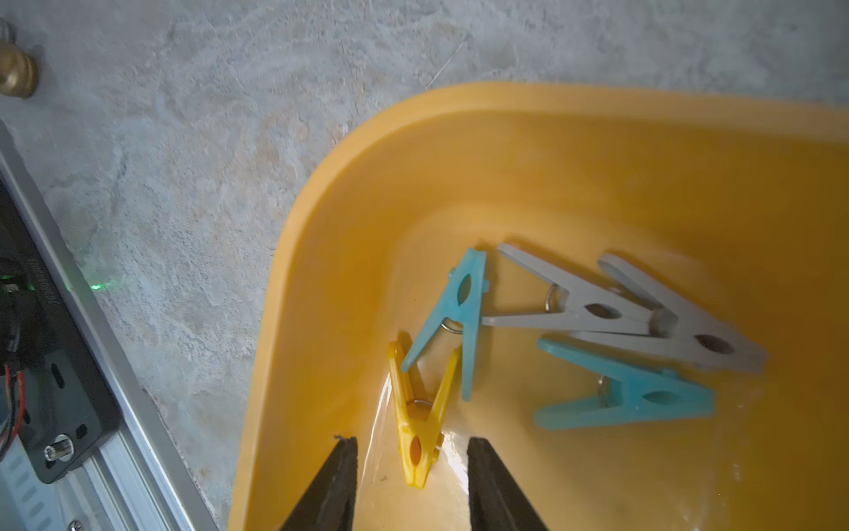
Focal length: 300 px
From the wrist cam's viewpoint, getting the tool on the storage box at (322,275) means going up.
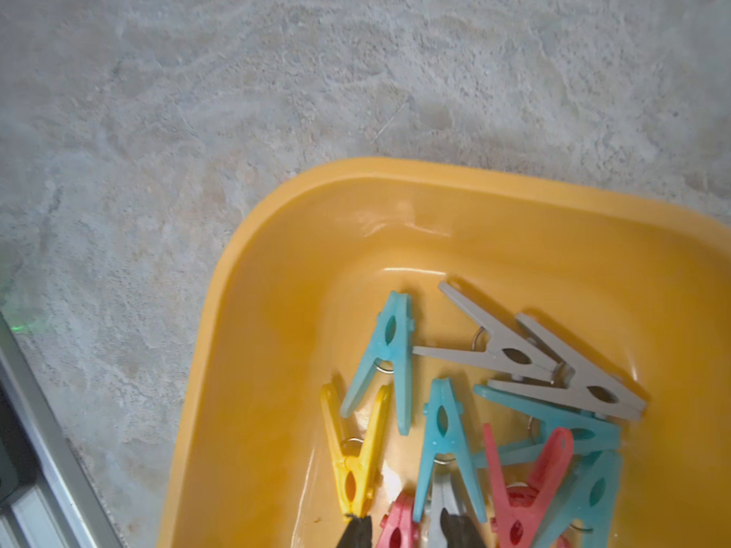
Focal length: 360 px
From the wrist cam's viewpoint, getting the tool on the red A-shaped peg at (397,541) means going down.
